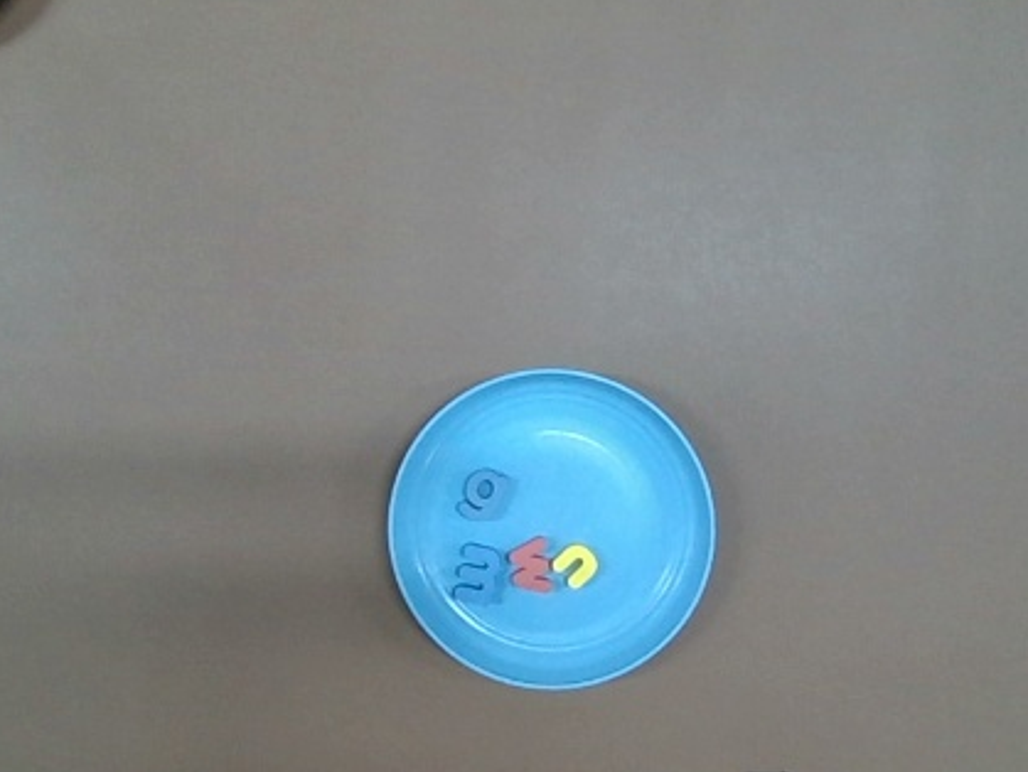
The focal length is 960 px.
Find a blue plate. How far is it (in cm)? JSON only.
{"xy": [554, 507], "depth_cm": 58.9}
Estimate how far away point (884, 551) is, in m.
0.590
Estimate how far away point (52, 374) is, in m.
0.596
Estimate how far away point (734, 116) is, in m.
0.565
